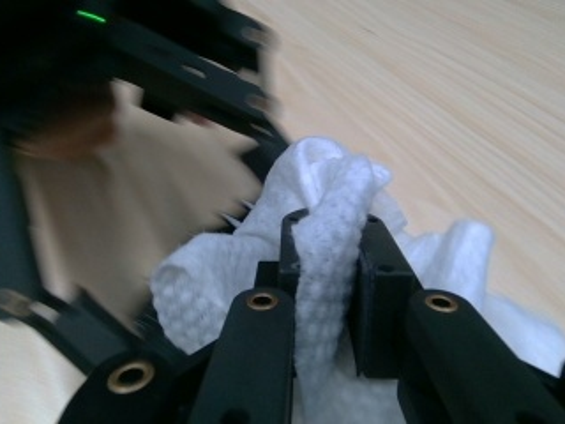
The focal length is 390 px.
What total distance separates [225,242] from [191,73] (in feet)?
0.185

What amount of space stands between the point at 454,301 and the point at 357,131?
6.34 inches

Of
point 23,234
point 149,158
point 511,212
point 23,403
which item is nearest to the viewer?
point 23,234

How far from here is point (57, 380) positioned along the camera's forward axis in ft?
0.434

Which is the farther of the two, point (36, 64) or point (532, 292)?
point (532, 292)

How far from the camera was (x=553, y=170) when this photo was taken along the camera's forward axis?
197 millimetres

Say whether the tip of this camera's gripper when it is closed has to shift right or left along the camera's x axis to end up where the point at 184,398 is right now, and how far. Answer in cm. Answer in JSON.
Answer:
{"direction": "left", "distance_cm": 2.7}

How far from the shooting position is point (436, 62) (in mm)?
262

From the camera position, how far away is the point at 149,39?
10.9 cm

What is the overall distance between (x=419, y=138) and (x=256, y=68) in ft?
0.390

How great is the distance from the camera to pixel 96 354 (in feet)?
0.327

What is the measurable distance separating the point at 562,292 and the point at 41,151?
8.18 inches

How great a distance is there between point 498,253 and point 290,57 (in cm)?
18.2

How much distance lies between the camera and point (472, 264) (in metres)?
0.088

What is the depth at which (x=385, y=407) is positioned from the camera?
7.7cm

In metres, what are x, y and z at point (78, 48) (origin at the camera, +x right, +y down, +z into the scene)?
(-0.055, -0.044, 0.104)

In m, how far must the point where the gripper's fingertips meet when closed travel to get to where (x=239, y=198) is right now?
0.079

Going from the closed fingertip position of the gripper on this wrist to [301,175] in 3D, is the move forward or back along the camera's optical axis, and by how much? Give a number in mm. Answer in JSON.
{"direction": "back", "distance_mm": 22}

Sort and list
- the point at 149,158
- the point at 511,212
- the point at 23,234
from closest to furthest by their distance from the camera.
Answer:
the point at 23,234 < the point at 511,212 < the point at 149,158

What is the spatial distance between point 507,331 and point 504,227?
105 mm

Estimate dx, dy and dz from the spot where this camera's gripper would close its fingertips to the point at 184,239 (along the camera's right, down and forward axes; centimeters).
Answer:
(-5.4, 0.5, 5.7)

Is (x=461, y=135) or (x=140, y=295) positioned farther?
(x=461, y=135)

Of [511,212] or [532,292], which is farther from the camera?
[511,212]

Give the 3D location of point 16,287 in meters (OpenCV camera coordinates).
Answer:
(-0.064, 0.018, 0.093)

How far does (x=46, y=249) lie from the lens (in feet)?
0.541

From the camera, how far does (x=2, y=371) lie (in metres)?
0.134

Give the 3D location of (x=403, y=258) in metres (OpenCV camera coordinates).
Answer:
(0.024, 0.009, 0.074)
